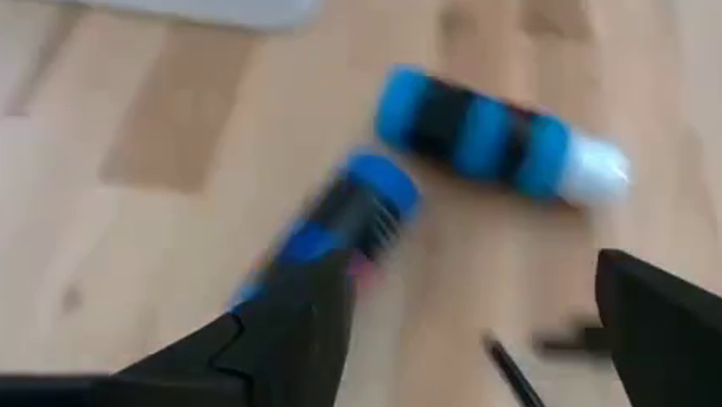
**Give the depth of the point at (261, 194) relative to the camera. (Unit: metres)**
0.232 metres

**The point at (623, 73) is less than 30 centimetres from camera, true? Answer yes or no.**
yes

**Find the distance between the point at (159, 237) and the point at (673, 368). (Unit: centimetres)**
19.6 centimetres

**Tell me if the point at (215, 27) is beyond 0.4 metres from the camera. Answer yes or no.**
no

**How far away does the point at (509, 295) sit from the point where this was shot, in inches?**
8.1 inches

